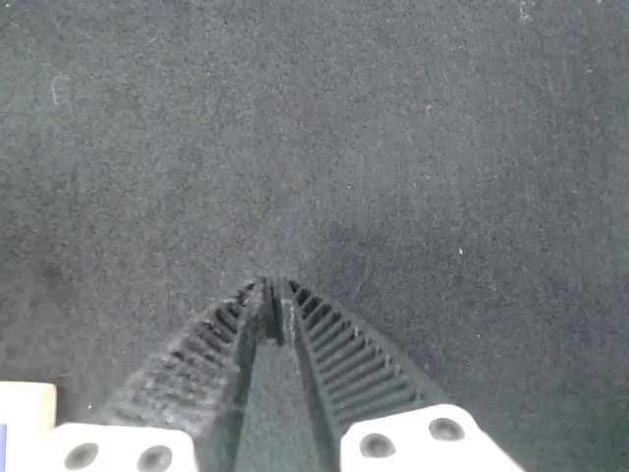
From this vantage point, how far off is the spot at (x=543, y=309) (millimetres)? About 148 millimetres
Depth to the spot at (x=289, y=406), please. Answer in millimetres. About 144 millimetres
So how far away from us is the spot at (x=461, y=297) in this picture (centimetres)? About 14.8 centimetres
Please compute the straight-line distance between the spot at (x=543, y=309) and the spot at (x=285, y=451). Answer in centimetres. About 9.6 centimetres
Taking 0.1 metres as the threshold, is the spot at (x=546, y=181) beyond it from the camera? Yes
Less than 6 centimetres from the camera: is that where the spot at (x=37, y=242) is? No
